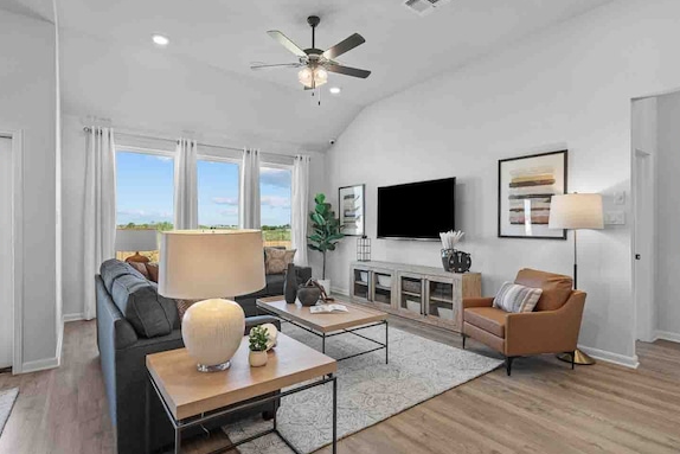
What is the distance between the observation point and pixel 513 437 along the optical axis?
2209 millimetres

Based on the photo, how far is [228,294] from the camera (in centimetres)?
150

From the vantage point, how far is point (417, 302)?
15.8 feet

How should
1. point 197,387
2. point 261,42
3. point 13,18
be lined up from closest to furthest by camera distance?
point 197,387 → point 13,18 → point 261,42

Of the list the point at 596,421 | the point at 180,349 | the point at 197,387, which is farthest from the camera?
the point at 596,421

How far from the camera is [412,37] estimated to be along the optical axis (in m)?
4.06

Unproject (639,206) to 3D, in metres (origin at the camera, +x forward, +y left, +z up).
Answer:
(4.09, -3.26, 0.22)

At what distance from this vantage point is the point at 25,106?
309 cm

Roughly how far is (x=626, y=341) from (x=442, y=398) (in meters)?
1.99

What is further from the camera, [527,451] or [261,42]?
[261,42]

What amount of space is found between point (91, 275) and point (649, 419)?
5.87m

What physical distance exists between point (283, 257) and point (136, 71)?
3.09m

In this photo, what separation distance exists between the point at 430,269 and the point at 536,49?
2.79 meters

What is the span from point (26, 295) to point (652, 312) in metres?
6.28

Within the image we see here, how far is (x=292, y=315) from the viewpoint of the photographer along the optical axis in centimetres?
335

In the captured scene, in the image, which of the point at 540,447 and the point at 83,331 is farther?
the point at 83,331

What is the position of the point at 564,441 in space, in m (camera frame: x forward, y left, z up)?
(2.18, -1.32, -1.27)

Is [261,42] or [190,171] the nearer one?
[261,42]

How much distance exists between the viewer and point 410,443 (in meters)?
2.14

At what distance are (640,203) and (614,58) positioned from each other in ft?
5.31

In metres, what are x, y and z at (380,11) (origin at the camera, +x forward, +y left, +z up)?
(3.56, -0.39, 2.08)

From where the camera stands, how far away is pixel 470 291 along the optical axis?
4.39m

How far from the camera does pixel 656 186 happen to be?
425 centimetres
